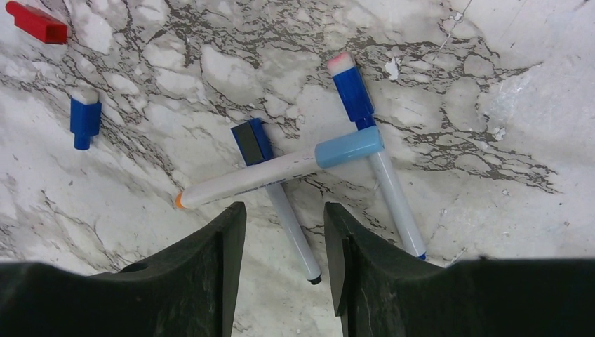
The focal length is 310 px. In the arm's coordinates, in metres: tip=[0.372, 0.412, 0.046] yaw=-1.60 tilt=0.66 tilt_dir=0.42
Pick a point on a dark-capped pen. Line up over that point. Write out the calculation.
Dark-capped pen: pixel (292, 232)
Where the gripper would land: (301, 189)
Error right in the picture ≈ -0.003 m
Error up in the picture ≈ -0.024 m
Picture right, in the arm's axes = (cos(yaw), sin(yaw)) = (cos(-1.60), sin(-1.60)) = (-0.029, -1.000)
Picture up, in the arm's axes = (-sin(yaw), cos(yaw)) = (1.000, -0.029)
Move = error right × picture right + error up × picture up = -0.003 × (-0.029, -1.000) + (-0.024) × (1.000, -0.029) = (-0.024, 0.004) m
New position = tip + move = (0.372, 0.412) + (-0.024, 0.004) = (0.348, 0.416) m
Distance to move = √((-0.024)² + 0.004²) = 0.024 m
Lined up before moving (within 0.02 m)? 0.024 ≥ 0.02, so no
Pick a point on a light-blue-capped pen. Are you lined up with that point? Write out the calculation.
Light-blue-capped pen: pixel (281, 172)
Where the gripper would land: (301, 189)
Error right in the picture ≈ -0.003 m
Error up in the picture ≈ 0.016 m
Picture right, in the arm's axes = (cos(yaw), sin(yaw)) = (cos(-1.60), sin(-1.60)) = (-0.029, -1.000)
Picture up, in the arm's axes = (-sin(yaw), cos(yaw)) = (1.000, -0.029)
Move = error right × picture right + error up × picture up = -0.003 × (-0.029, -1.000) + 0.016 × (1.000, -0.029) = (0.016, 0.003) m
New position = tip + move = (0.372, 0.412) + (0.016, 0.003) = (0.388, 0.415) m
Distance to move = √(0.016² + 0.003²) = 0.016 m
Lined up (within 0.02 m)? 0.016 < 0.02, so yes
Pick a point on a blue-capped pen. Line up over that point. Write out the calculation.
Blue-capped pen: pixel (391, 196)
Where the gripper would land: (301, 189)
Error right in the picture ≈ 0.049 m
Error up in the picture ≈ 0.004 m
Picture right, in the arm's axes = (cos(yaw), sin(yaw)) = (cos(-1.60), sin(-1.60)) = (-0.029, -1.000)
Picture up, in the arm's axes = (-sin(yaw), cos(yaw)) = (1.000, -0.029)
Move = error right × picture right + error up × picture up = 0.049 × (-0.029, -1.000) + 0.004 × (1.000, -0.029) = (0.003, -0.049) m
New position = tip + move = (0.372, 0.412) + (0.003, -0.049) = (0.375, 0.363) m
Distance to move = √(0.003² + (-0.049)²) = 0.049 m
Lined up before moving (within 0.02 m)? 0.049 ≥ 0.02, so no
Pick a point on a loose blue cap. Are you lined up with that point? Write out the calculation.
Loose blue cap: pixel (84, 121)
Where the gripper would land: (301, 189)
Error right in the picture ≈ -0.140 m
Error up in the picture ≈ 0.035 m
Picture right, in the arm's axes = (cos(yaw), sin(yaw)) = (cos(-1.60), sin(-1.60)) = (-0.029, -1.000)
Picture up, in the arm's axes = (-sin(yaw), cos(yaw)) = (1.000, -0.029)
Move = error right × picture right + error up × picture up = -0.140 × (-0.029, -1.000) + 0.035 × (1.000, -0.029) = (0.039, 0.139) m
New position = tip + move = (0.372, 0.412) + (0.039, 0.139) = (0.411, 0.551) m
Distance to move = √(0.039² + 0.139²) = 0.144 m
Lined up (within 0.02 m)? 0.144 ≥ 0.02, so no
